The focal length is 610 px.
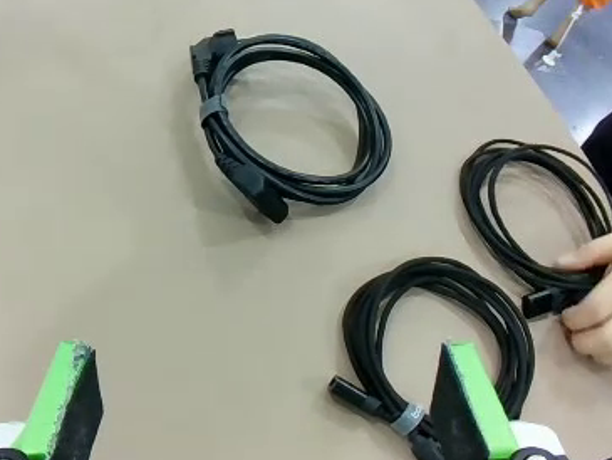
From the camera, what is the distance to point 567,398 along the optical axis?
41.0 cm

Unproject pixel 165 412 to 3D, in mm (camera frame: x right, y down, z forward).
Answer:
(-77, 103, 324)

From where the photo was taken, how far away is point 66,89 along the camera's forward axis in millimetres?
428

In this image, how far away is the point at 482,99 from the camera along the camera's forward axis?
57.0cm

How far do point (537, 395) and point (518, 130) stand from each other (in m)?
0.268

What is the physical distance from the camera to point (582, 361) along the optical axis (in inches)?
17.05

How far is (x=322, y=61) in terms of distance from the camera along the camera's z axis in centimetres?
47.4

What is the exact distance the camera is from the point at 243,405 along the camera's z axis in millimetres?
340

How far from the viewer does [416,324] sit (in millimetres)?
406

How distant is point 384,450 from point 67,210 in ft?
0.824

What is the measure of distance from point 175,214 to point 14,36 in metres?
0.218

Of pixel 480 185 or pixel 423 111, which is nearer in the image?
pixel 480 185

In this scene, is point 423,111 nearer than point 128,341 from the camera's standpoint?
No

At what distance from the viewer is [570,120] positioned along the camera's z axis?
7.379 feet

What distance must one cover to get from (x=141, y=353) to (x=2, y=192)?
5.70 inches

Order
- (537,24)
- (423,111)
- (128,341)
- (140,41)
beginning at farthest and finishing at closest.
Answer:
(537,24)
(423,111)
(140,41)
(128,341)

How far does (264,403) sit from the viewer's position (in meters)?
0.345

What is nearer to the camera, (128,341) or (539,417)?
(128,341)

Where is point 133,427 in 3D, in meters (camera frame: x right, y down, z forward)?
(-0.093, 0.109, 0.313)

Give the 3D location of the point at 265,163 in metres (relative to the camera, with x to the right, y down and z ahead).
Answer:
(-0.027, -0.045, 0.407)

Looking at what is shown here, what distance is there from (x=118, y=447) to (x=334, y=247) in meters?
0.198

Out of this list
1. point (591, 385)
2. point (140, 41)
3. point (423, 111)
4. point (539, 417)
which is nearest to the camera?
point (539, 417)

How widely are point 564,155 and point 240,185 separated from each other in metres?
0.348
